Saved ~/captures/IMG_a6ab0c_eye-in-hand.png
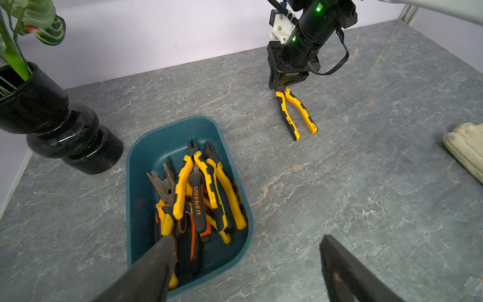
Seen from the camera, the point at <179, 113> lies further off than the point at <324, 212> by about 14.2 centimeters.
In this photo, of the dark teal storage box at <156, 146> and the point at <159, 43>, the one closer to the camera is the dark teal storage box at <156, 146>.
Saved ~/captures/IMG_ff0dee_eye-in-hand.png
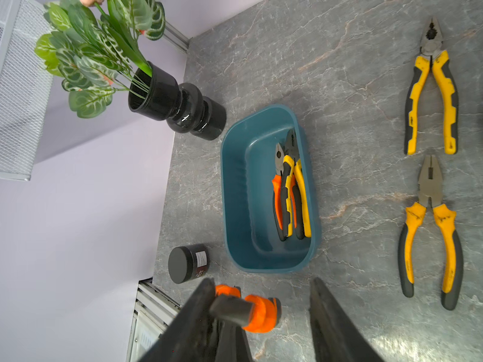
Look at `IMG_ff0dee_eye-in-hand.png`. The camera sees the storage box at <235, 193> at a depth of 38.9 centimeters.
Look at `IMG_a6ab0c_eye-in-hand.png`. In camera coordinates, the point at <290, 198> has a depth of 29.9 centimeters.
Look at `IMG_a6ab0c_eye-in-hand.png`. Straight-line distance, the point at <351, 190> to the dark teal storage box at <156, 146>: 36.7 centimeters.
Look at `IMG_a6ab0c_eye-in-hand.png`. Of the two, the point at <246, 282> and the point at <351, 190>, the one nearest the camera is the point at <246, 282>.
